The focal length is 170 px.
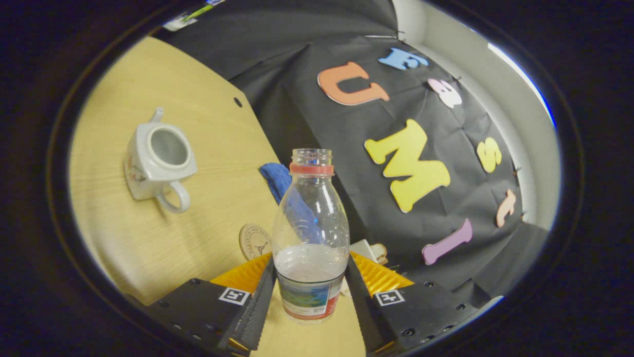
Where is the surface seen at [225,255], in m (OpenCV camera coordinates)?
(-0.112, 0.107, 0.159)

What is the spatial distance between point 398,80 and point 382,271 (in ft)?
3.43

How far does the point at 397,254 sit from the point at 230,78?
144.8 cm

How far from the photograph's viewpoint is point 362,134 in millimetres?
674

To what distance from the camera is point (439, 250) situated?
537 millimetres

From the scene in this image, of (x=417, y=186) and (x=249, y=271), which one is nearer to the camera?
(x=249, y=271)

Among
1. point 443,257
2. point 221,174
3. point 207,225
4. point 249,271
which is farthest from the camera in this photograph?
point 443,257

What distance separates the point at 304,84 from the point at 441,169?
0.83 m

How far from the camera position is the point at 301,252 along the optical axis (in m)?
0.09

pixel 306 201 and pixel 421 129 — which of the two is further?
pixel 421 129

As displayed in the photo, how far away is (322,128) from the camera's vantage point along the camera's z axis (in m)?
0.69

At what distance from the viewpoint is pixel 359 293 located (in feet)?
0.23

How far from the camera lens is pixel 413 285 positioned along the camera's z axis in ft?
0.20

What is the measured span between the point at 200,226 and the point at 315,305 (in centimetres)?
16.2

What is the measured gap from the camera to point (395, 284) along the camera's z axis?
7.1cm

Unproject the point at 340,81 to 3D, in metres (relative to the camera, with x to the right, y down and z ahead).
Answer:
(0.129, -0.581, 0.733)

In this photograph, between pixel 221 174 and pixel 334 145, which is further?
pixel 334 145

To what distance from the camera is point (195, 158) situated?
221 millimetres

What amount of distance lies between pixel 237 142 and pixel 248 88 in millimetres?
631

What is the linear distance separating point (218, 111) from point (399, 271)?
990 mm

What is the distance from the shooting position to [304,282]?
0.09m

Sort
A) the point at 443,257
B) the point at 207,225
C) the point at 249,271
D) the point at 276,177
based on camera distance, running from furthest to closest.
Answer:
the point at 443,257 > the point at 276,177 > the point at 207,225 > the point at 249,271

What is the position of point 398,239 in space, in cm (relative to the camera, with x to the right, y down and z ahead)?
(34.8, 29.3, 59.9)
